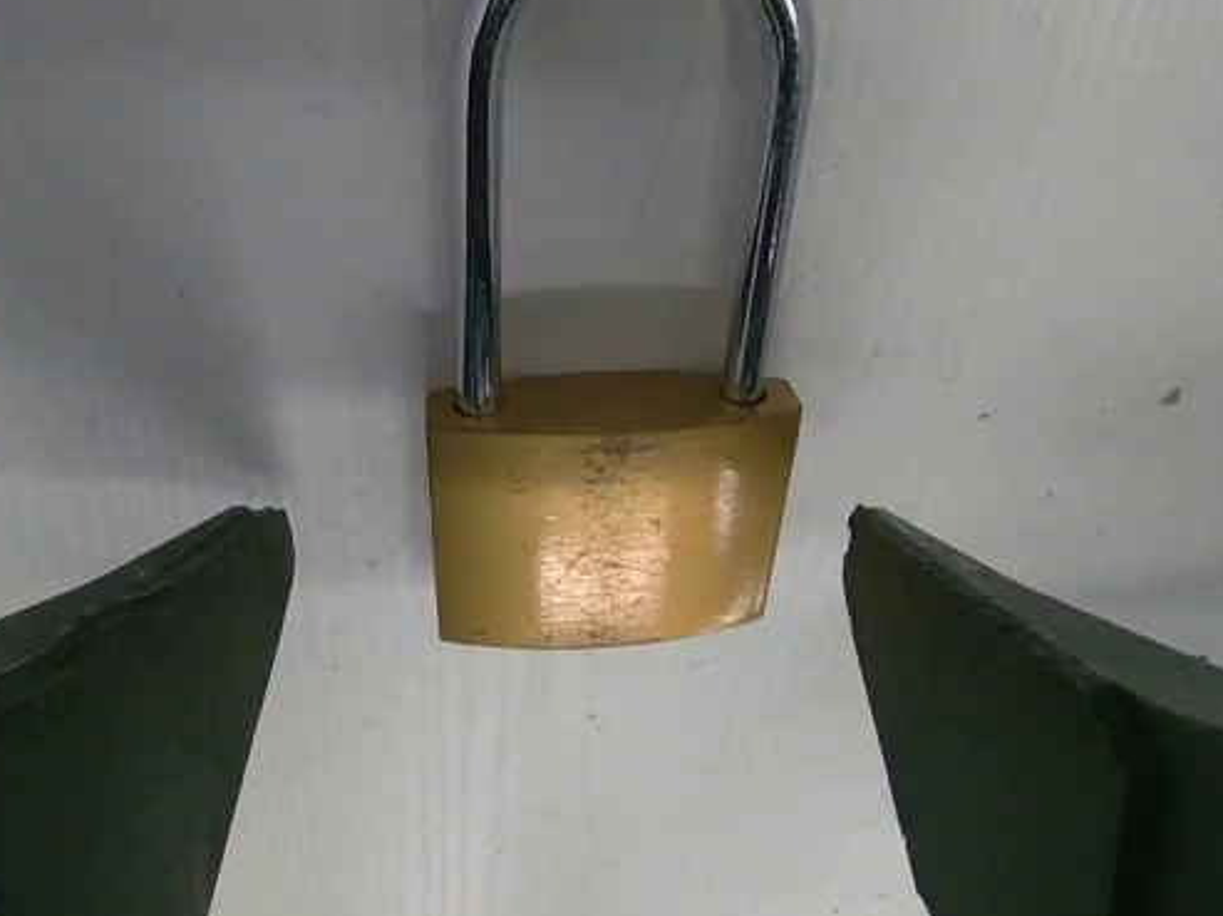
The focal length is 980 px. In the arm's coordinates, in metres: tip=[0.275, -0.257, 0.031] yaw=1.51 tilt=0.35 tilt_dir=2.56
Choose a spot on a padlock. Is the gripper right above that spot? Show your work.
Padlock: pixel (606, 502)
Where the gripper would land: (562, 524)
Gap right in the image ≈ 0.007 m
Gap up in the image ≈ 0.003 m
Image right, in the arm's axes = (cos(yaw), sin(yaw)) = (cos(1.51), sin(1.51)) = (0.061, 0.998)
Image up, in the arm's axes = (-sin(yaw), cos(yaw)) = (-0.998, 0.061)
Move = gap right × image right + gap up × image up = 0.007 × (0.061, 0.998) + 0.003 × (-0.998, 0.061) = (-0.003, 0.007) m
New position = tip + move = (0.275, -0.257) + (-0.003, 0.007) = (0.272, -0.250) m
Length of the move = √((-0.003)² + 0.007²) = 0.008 m
Lined up (within 0.02 m)? 0.008 < 0.02, so yes
